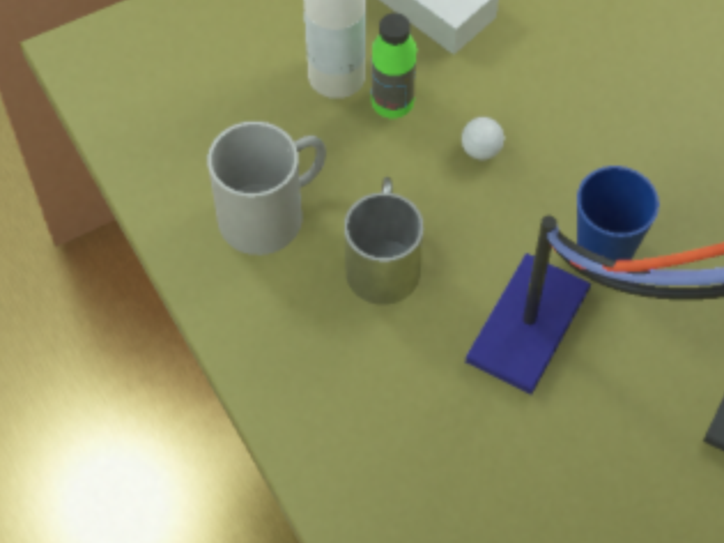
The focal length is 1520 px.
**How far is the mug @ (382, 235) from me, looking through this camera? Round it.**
~5 feet

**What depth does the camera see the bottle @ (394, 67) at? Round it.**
~5 feet

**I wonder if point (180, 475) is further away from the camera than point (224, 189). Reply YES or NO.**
YES

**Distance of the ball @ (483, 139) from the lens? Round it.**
~5 feet

